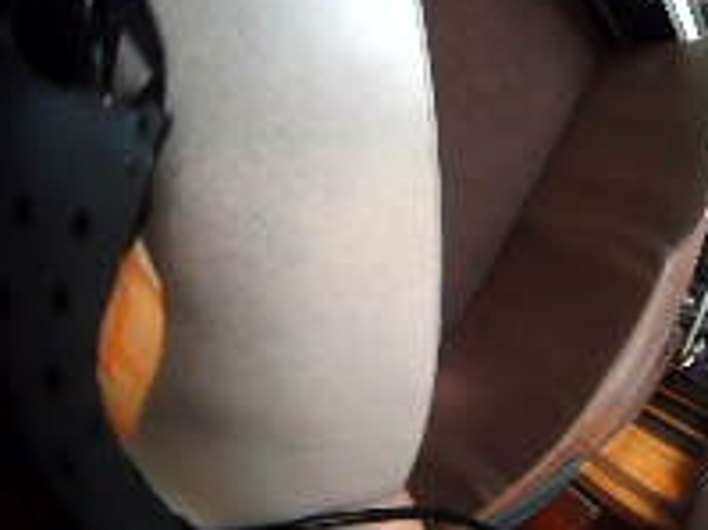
Prompt: Is pixel (x=684, y=97) farther from the camera than pixel (x=343, y=286)? (Y/N)
Response: Y.

Prompt: Is pixel (x=638, y=286) in excess of 6 inches from the lens? (Y/N)
Response: Y.

Prompt: If I'm looking through this camera, how far away is pixel (x=275, y=346)? Roughly is fine.
Response: 3 inches.

Prompt: Is pixel (x=304, y=197) out past 2 inches from the camera? (Y/N)
Response: Y.

Prompt: Assess if pixel (x=343, y=250) is at a larger distance from the camera than pixel (x=578, y=268). (Y/N)
Response: N.

